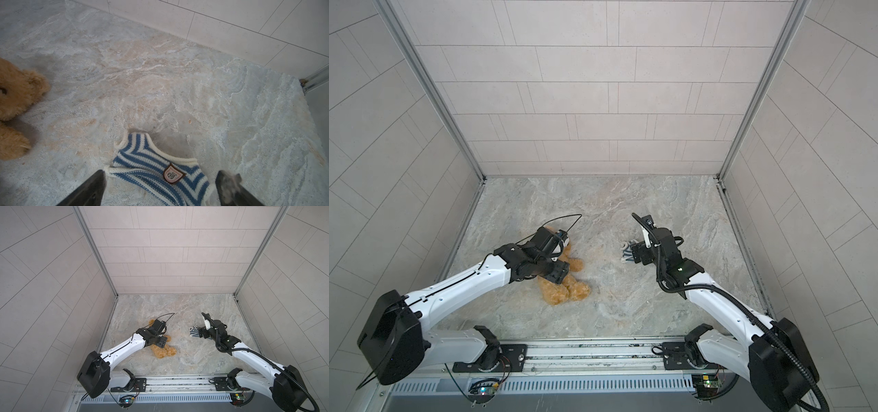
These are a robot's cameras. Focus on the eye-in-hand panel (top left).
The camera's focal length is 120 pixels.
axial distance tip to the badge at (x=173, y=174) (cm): 7.9
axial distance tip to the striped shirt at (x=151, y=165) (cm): 9.1
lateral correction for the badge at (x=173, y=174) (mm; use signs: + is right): +28
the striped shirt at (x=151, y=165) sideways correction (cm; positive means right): -1.1
